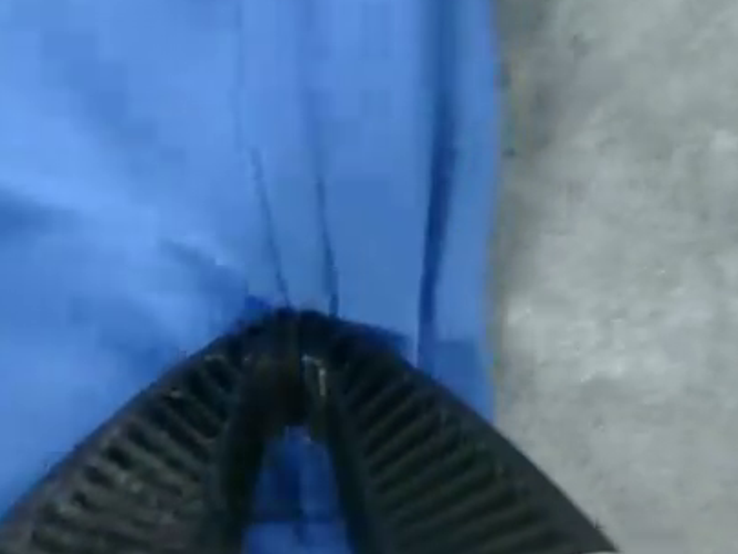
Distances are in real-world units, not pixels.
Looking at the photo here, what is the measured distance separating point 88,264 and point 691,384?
0.305ft

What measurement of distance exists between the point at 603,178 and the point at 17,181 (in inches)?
3.21

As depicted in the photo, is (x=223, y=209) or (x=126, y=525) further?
(x=223, y=209)

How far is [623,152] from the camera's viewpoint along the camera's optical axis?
11.4 cm

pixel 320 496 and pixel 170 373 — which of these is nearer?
pixel 170 373

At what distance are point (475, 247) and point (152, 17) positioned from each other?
5.3cm

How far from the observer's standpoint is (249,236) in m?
0.117

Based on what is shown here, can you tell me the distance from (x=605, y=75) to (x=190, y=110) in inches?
2.18

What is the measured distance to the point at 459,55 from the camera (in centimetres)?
10.4

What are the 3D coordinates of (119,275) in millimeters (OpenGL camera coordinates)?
(-36, 0, -121)

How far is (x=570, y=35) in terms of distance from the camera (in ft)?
0.349

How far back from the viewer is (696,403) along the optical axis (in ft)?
0.433

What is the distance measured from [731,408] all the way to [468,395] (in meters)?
0.042

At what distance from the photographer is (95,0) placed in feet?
0.341

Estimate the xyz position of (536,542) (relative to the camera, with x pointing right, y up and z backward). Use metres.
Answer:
(0.017, -0.027, -0.089)

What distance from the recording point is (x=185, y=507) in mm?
93

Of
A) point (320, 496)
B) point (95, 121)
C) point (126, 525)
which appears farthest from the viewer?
point (320, 496)

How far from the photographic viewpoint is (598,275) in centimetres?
12.2

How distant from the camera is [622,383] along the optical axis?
0.428 feet

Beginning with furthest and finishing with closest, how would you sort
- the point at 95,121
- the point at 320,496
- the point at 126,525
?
the point at 320,496 > the point at 95,121 > the point at 126,525

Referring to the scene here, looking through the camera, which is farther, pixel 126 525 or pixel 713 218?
pixel 713 218

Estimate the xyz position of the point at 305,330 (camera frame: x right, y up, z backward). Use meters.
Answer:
(-0.009, -0.008, -0.121)
